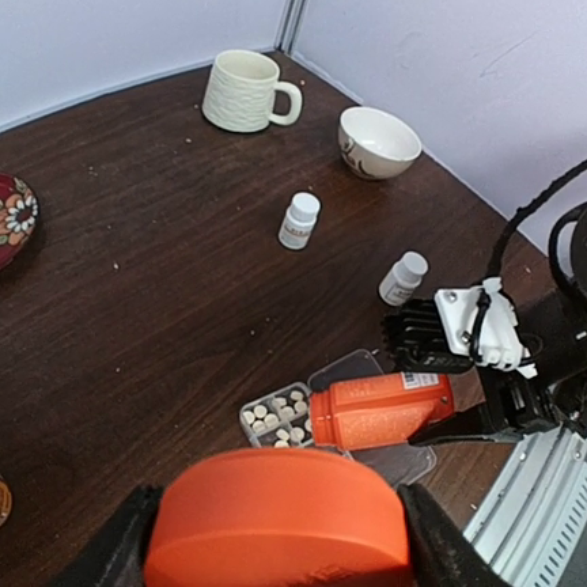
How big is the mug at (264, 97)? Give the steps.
True size ≈ 13.2 cm
Edge pixels: (207, 82), (301, 107)
Apparent size = √((301 - 207)² + (107 - 82)²) = 97 px
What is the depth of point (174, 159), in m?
0.55
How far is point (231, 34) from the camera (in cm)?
74.6
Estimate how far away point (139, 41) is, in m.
0.62
